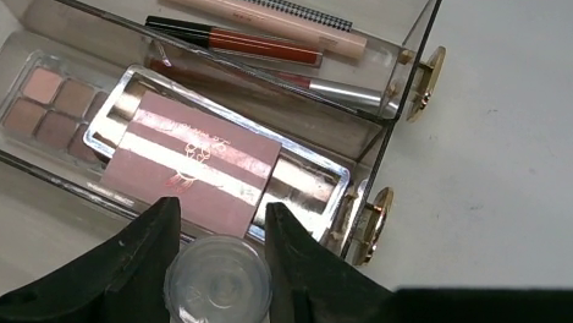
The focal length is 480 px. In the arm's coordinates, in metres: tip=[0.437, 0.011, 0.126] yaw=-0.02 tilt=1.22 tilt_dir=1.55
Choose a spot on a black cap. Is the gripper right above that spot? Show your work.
Black cap: pixel (178, 26)
Going straight down, the gripper lands at: (224, 243)
Offset right in the image ≈ -0.029 m
Offset up in the image ≈ 0.126 m
Image right, in the arm's axes = (cos(yaw), sin(yaw)) = (cos(-0.02), sin(-0.02)) = (1.000, -0.020)
Image up, in the arm's axes = (-sin(yaw), cos(yaw)) = (0.020, 1.000)
Move = offset right × image right + offset up × image up = -0.029 × (1.000, -0.020) + 0.126 × (0.020, 1.000) = (-0.026, 0.127) m
Target = tip + move = (0.437, 0.011) + (-0.026, 0.127) = (0.411, 0.138) m
Length of the move = √((-0.026)² + 0.127²) = 0.130 m
Lined up (within 0.02 m)? 0.130 ≥ 0.02, so no
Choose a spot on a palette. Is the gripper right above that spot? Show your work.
Palette: pixel (51, 104)
Going straight down, the gripper lands at: (224, 243)
Offset right in the image ≈ -0.098 m
Offset up in the image ≈ 0.080 m
Image right, in the arm's axes = (cos(yaw), sin(yaw)) = (cos(-0.02), sin(-0.02)) = (1.000, -0.020)
Image up, in the arm's axes = (-sin(yaw), cos(yaw)) = (0.020, 1.000)
Move = offset right × image right + offset up × image up = -0.098 × (1.000, -0.020) + 0.080 × (0.020, 1.000) = (-0.096, 0.082) m
Target = tip + move = (0.437, 0.011) + (-0.096, 0.082) = (0.341, 0.093) m
Length of the move = √((-0.096)² + 0.082²) = 0.126 m
Lined up (within 0.02 m)? 0.126 ≥ 0.02, so no
